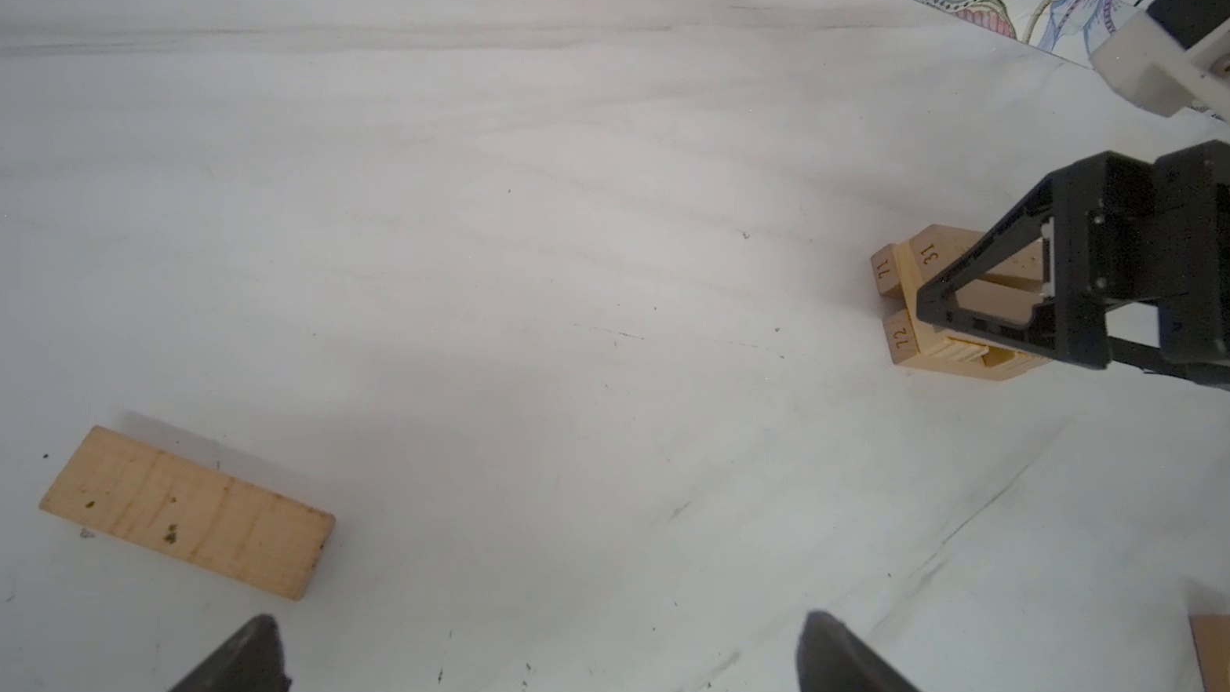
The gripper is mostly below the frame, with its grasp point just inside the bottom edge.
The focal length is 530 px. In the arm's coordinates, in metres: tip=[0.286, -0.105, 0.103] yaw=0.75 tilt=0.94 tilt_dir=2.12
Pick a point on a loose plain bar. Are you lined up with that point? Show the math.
Loose plain bar: at (187, 512)
Where the gripper would land, going straight down: (462, 635)
Error right in the image ≈ -0.086 m
Error up in the image ≈ 0.032 m
Image right, in the arm's axes = (cos(yaw), sin(yaw)) = (cos(0.75), sin(0.75)) = (0.732, 0.682)
Image up, in the arm's axes = (-sin(yaw), cos(yaw)) = (-0.682, 0.732)
Move = error right · image right + error up · image up = -0.086 · (0.732, 0.682) + 0.032 · (-0.682, 0.732) = (-0.085, -0.035) m
Goal = tip + move = (0.286, -0.105) + (-0.085, -0.035) = (0.201, -0.140) m
Distance to move = √((-0.085)² + (-0.035)²) = 0.092 m
Lined up (within 0.02 m)? 0.092 ≥ 0.02, so no
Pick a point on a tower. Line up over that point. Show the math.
Tower: at (929, 358)
Where the gripper would land, going straight down: (462, 635)
Error right in the image ≈ 0.230 m
Error up in the image ≈ 0.115 m
Image right, in the arm's axes = (cos(yaw), sin(yaw)) = (cos(0.75), sin(0.75)) = (0.732, 0.682)
Image up, in the arm's axes = (-sin(yaw), cos(yaw)) = (-0.682, 0.732)
Move = error right · image right + error up · image up = 0.230 · (0.732, 0.682) + 0.115 · (-0.682, 0.732) = (0.090, 0.241) m
Goal = tip + move = (0.286, -0.105) + (0.090, 0.241) = (0.376, 0.136) m
Distance to move = √(0.090² + 0.241²) = 0.257 m
Lined up before moving (within 0.02 m)? 0.257 ≥ 0.02, so no
